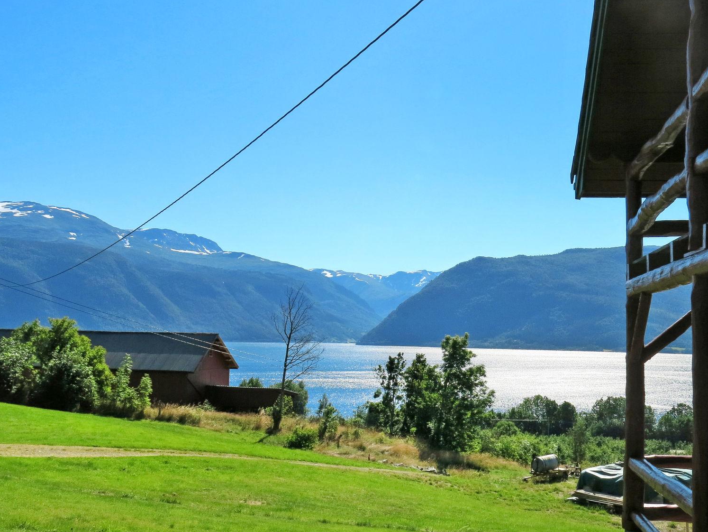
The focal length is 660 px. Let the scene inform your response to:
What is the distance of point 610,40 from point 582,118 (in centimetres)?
138

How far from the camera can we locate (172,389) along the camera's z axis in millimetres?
45810

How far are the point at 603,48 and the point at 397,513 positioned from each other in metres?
11.4

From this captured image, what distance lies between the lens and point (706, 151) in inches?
214

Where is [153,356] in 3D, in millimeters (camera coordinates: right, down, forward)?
(-13965, 6324, 46877)

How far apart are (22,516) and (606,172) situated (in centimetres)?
1060

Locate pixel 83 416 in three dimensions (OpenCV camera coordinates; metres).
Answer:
(-11.78, 6.59, 29.43)

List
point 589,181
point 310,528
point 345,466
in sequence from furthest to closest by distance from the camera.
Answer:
1. point 345,466
2. point 310,528
3. point 589,181

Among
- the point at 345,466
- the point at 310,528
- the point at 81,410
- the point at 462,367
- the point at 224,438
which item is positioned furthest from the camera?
the point at 462,367

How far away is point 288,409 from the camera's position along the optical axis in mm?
43942

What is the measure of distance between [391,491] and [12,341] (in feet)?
86.2

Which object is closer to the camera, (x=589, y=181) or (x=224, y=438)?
(x=589, y=181)

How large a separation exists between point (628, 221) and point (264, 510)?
956 centimetres

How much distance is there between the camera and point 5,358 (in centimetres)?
3404

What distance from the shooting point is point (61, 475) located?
15558 mm

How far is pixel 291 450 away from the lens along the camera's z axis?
27603mm

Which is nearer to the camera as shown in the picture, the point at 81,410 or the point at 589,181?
the point at 589,181

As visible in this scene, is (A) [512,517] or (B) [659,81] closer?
(B) [659,81]

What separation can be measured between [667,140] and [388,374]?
152 feet

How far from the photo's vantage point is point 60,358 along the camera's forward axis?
34327 mm

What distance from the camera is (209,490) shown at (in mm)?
15541

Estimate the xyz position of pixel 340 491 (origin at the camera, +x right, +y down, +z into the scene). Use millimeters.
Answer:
(-335, 5959, 17351)

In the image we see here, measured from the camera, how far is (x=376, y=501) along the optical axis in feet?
53.7
